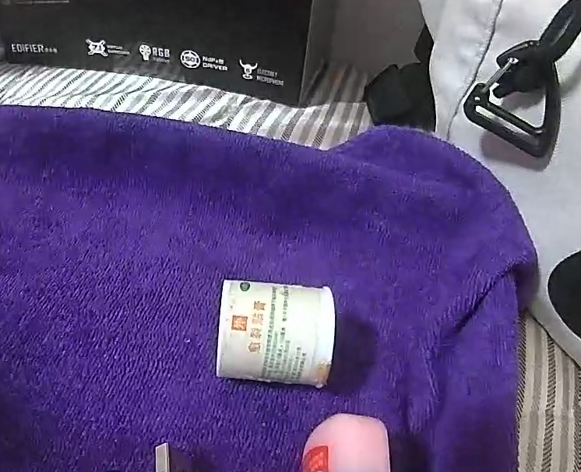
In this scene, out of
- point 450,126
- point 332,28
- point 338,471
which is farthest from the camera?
point 332,28

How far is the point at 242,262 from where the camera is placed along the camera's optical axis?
0.567ft

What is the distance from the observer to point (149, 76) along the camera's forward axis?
0.284m

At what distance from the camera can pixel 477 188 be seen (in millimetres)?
165

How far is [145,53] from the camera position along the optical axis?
27.1 cm

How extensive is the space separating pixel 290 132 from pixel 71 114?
0.116m

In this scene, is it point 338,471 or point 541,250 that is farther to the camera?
point 541,250

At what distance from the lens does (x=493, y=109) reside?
0.153m

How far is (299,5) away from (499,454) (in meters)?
0.217

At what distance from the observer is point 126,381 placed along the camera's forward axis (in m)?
0.135

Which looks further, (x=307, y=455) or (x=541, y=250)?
(x=541, y=250)

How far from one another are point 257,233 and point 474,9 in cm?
12.5

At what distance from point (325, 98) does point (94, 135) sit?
155 millimetres

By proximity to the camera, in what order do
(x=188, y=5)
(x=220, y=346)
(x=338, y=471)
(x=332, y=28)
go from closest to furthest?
(x=338, y=471) < (x=220, y=346) < (x=188, y=5) < (x=332, y=28)

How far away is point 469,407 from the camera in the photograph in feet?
0.410

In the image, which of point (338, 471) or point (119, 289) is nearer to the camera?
point (338, 471)

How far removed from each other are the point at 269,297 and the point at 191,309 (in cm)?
3.8

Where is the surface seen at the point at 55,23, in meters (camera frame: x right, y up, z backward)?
(-0.138, 0.148, -0.265)

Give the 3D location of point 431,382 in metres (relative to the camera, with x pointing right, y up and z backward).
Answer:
(0.047, -0.044, -0.145)

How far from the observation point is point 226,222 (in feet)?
0.595

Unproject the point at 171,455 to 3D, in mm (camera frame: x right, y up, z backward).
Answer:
(-30, -57, -114)

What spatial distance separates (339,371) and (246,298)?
0.138 feet

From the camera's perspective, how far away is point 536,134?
14.9cm
